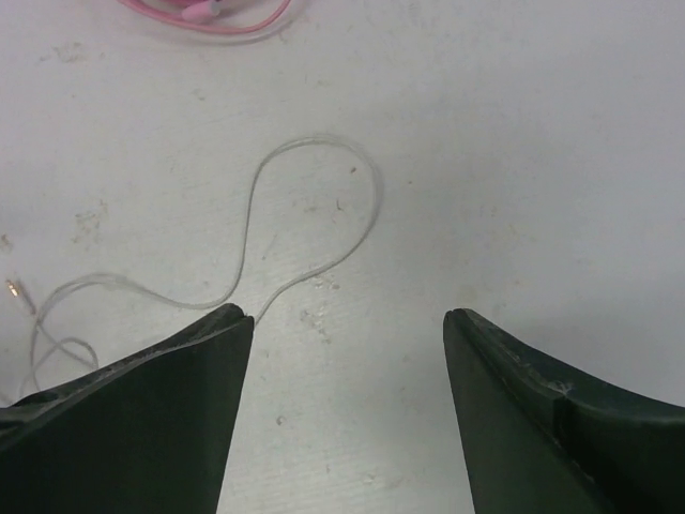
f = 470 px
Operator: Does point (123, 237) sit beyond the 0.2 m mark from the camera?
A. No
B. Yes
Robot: B
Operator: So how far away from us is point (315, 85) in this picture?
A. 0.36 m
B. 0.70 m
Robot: A
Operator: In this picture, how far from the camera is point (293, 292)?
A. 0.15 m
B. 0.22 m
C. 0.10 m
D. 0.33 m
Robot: D
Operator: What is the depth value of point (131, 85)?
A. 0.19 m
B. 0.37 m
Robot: B
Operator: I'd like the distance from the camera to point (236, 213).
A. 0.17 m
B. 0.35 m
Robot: B
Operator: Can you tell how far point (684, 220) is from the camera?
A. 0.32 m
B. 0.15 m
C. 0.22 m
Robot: A
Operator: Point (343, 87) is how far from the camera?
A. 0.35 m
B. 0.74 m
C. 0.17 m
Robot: A
